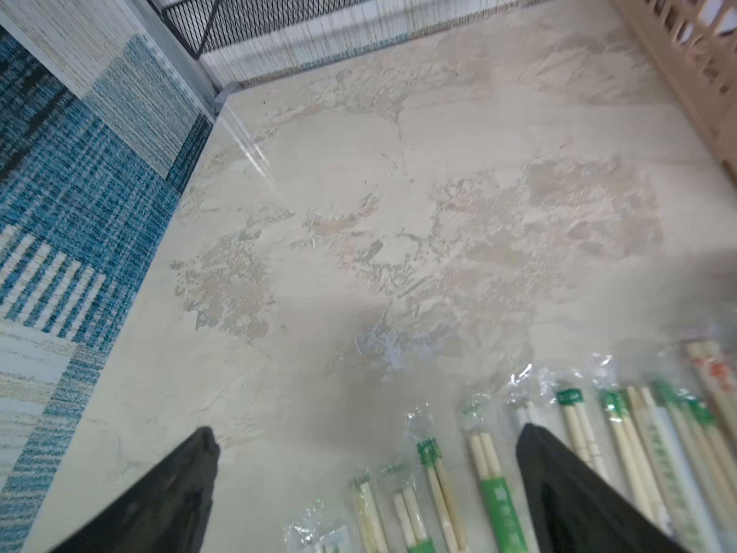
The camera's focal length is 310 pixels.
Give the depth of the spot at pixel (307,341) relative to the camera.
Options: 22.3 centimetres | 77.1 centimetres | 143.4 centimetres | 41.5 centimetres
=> 22.3 centimetres
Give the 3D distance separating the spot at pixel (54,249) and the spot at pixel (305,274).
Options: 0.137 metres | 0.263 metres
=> 0.263 metres
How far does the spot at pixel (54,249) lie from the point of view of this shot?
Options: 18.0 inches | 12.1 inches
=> 12.1 inches
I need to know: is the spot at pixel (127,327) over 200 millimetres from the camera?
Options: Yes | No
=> Yes
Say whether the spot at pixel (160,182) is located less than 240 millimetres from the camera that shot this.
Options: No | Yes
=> No
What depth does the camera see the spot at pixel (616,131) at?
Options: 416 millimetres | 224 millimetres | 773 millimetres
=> 224 millimetres
